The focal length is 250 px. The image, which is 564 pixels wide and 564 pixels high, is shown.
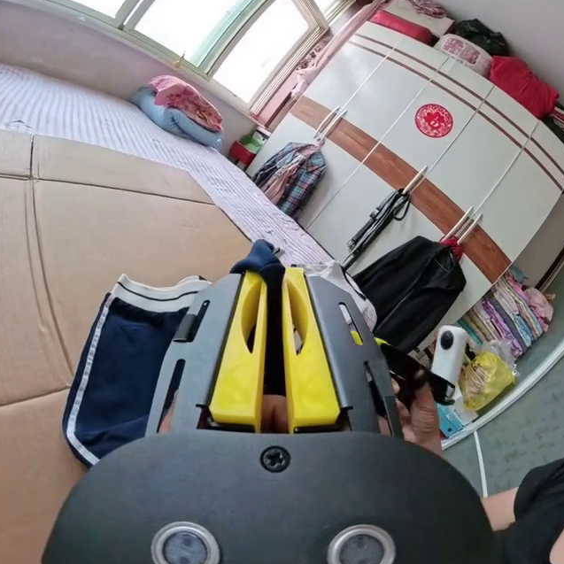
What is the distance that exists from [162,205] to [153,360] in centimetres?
57.6

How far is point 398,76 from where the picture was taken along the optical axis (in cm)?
186.7

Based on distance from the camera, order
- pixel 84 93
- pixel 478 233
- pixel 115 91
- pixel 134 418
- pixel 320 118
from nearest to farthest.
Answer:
1. pixel 134 418
2. pixel 84 93
3. pixel 115 91
4. pixel 478 233
5. pixel 320 118

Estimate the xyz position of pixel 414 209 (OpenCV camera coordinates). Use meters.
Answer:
(1.227, -0.646, 2.043)

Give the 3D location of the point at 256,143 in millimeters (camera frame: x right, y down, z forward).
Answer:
(-301, -1684, 2739)

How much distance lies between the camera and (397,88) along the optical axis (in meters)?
1.91

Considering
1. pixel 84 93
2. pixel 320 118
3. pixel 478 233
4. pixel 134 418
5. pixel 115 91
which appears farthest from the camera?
pixel 320 118

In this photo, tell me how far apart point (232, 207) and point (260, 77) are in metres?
2.60

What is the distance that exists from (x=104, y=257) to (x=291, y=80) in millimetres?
3330

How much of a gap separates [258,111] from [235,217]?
101.77 inches

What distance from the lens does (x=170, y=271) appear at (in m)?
0.57

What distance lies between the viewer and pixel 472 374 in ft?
5.76

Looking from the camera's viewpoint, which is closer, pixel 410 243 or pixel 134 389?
pixel 134 389

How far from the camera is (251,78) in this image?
2.47 m

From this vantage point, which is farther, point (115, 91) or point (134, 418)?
point (115, 91)

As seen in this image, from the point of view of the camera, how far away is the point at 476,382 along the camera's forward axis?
1.67 metres

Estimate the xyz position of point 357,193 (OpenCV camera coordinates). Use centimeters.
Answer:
(74.2, -85.2, 226.8)

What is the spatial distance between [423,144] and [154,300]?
2.53 meters

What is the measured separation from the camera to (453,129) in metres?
1.74

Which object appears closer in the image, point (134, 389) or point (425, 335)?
point (134, 389)

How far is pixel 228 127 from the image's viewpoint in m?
2.49

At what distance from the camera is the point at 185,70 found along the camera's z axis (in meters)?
1.68

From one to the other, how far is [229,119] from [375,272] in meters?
2.27
